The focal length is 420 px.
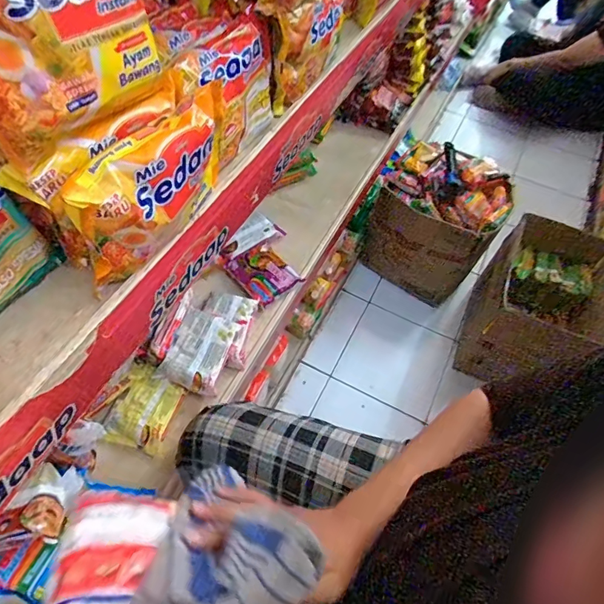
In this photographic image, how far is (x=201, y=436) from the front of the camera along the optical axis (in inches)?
22.39

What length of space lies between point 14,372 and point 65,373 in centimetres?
3.4

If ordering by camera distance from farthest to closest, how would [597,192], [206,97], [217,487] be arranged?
[597,192], [217,487], [206,97]

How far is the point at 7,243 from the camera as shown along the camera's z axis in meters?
0.297

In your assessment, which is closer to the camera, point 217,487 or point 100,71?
point 100,71

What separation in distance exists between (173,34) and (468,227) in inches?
39.13

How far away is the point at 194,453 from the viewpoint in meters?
0.564

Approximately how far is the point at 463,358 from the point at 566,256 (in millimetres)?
420

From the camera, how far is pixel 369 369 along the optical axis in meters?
1.335

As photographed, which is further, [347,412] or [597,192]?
[597,192]

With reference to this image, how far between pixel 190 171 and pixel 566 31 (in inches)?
101.06

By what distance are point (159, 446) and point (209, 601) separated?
16.25 inches

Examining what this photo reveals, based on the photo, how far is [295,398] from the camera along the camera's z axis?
122.5 cm

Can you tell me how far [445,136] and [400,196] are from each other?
1.087 meters

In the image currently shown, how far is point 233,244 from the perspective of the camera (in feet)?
2.801

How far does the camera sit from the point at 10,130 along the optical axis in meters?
0.244

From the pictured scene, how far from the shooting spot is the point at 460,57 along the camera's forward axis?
6.571ft

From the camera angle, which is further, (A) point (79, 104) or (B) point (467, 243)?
(B) point (467, 243)

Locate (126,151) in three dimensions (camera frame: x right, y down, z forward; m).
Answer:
(-0.114, -0.097, 0.274)

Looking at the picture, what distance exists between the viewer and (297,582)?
304 millimetres

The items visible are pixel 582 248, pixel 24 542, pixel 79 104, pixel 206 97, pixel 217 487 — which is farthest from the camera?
pixel 582 248

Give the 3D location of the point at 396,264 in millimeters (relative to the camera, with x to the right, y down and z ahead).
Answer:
(312, -123, 1385)

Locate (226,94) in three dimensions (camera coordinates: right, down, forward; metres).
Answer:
(-0.068, -0.186, 0.379)
